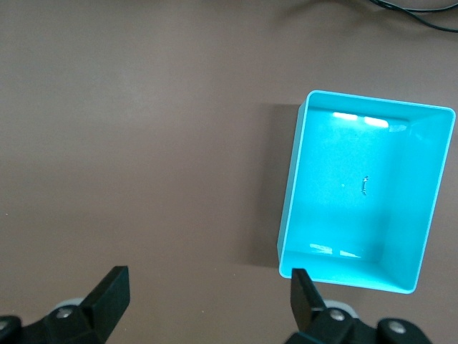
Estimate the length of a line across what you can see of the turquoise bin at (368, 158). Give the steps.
Real span: about 31.9 cm
Opposite edges: (349, 285), (379, 99)
Span in the image = sqrt((379 - 349)^2 + (285 - 99)^2) = 188 px
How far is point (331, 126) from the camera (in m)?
0.549
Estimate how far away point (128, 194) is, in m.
0.577
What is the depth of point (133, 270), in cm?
59.7
